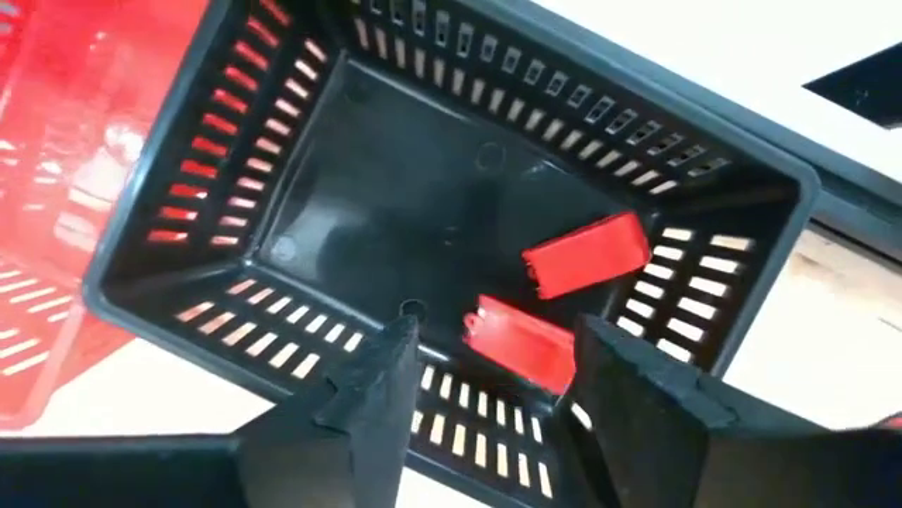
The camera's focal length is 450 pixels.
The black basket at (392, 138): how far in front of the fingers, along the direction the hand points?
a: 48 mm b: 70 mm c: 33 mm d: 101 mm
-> b: 70 mm
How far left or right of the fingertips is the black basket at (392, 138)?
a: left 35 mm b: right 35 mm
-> a: left 35 mm
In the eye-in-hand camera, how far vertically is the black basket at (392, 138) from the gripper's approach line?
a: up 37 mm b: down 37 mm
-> a: up 37 mm
